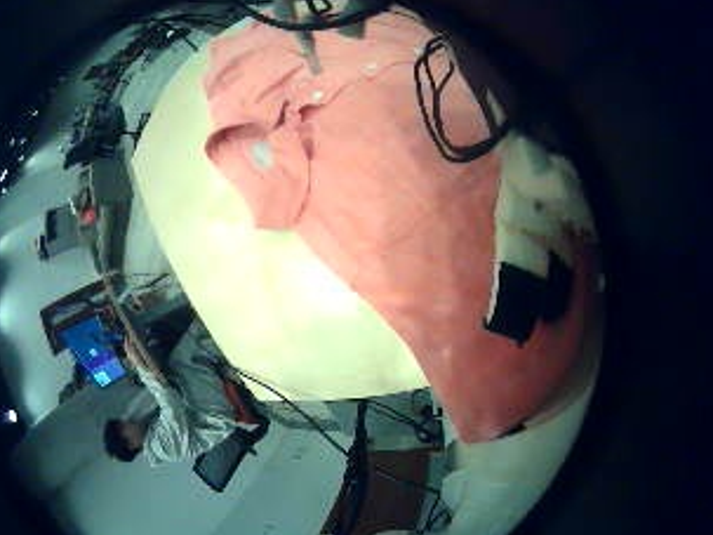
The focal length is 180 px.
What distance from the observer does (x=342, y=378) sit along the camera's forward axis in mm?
239

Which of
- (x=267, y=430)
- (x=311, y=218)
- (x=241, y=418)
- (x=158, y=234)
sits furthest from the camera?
(x=267, y=430)

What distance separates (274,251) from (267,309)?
92 mm

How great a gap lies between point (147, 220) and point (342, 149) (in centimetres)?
248.8

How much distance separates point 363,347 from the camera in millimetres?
221

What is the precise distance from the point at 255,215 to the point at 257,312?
14.5 cm

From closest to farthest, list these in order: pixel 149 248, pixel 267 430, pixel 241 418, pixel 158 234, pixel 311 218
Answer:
1. pixel 311 218
2. pixel 158 234
3. pixel 241 418
4. pixel 267 430
5. pixel 149 248

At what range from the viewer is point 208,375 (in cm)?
63.8

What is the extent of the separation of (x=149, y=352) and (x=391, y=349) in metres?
1.098

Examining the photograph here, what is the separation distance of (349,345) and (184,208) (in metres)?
0.355

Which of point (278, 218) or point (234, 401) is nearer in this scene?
point (278, 218)

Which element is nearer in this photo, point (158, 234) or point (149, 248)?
point (158, 234)

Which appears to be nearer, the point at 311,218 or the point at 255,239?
the point at 311,218

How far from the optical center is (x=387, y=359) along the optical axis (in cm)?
22.0

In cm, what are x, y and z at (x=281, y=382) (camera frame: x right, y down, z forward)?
(-12.9, 21.9, 26.4)

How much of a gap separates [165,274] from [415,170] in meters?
1.707

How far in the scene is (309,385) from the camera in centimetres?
25.3

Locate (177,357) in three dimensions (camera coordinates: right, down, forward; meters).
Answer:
(-0.977, 0.485, 0.551)

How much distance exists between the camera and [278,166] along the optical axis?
17.8cm

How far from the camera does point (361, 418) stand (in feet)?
0.763

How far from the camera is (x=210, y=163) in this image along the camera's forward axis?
0.185 metres

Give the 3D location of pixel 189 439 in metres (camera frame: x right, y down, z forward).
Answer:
(-0.782, 0.894, 0.331)

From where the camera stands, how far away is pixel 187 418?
381 millimetres
